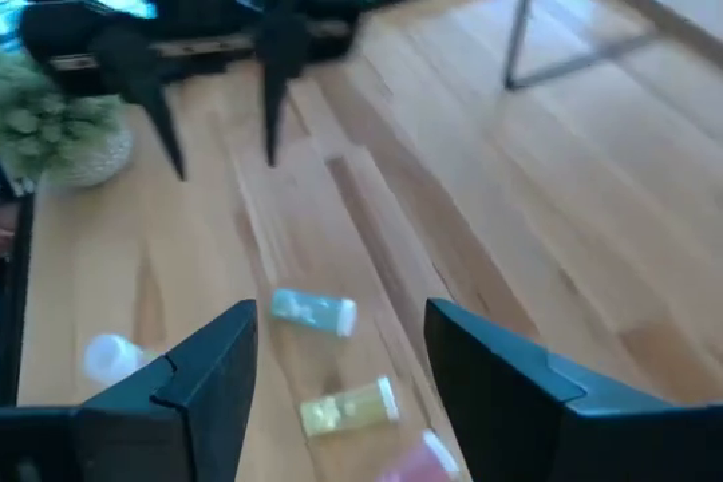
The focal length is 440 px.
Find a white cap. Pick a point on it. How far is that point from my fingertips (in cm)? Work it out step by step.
Where the fingertips would meet: pixel (349, 315), depth ≈ 10.9 cm
White cap: pixel (113, 355), depth ≈ 29.3 cm
Ahead = object depth - fingertip depth = 29.3 - 10.9 = 18.4 cm
Right of the fingertips ≈ -14.2 cm
Down from the fingertips ≈ 5.9 cm
Total distance = √(ahead² + right² + down²) = √(18.4² + (-14.2)² + 5.9²) = 24.0 cm
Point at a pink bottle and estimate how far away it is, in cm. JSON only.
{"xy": [427, 463], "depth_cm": 27.6}
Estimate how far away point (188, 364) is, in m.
0.07
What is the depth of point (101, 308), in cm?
39.0
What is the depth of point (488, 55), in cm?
47.9
